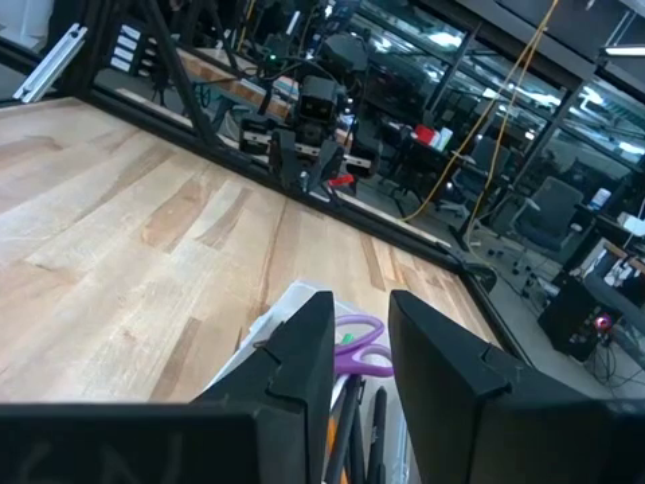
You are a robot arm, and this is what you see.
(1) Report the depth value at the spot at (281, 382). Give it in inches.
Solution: Estimated at 2.5 inches.
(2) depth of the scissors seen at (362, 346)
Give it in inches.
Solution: 15.4 inches from the camera.
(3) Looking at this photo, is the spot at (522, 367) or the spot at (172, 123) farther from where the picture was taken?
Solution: The spot at (172, 123) is more distant.
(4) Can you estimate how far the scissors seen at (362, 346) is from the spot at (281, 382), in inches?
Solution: I get 13.3 inches.
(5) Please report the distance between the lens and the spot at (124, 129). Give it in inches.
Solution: That's 26.6 inches.
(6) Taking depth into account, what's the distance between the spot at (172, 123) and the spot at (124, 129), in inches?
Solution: Close to 3.7 inches.
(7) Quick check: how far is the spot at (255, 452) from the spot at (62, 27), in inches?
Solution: That's roughly 32.9 inches.
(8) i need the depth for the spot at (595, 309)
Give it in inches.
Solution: Approximately 118.0 inches.
